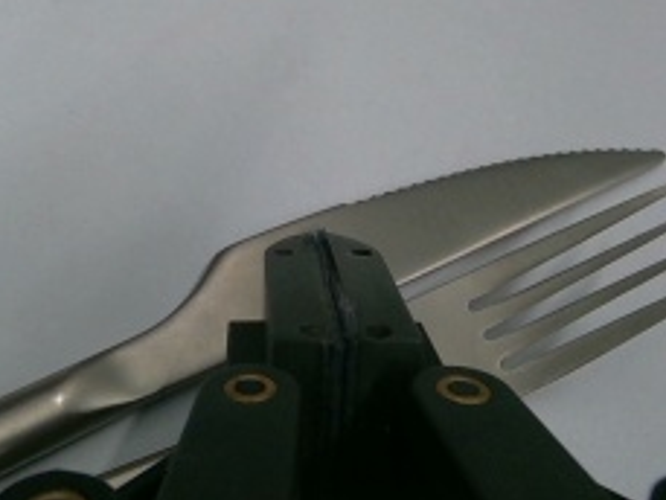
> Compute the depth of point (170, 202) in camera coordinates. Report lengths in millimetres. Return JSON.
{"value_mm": 120}
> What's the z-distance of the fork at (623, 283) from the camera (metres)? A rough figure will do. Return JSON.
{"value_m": 0.13}
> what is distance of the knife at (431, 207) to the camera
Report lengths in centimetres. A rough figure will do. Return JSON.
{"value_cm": 11}
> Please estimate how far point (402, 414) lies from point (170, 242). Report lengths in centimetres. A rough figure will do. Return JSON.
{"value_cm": 6}
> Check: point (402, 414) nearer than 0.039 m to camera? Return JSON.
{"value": false}
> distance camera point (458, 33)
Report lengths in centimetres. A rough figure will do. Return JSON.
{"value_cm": 15}
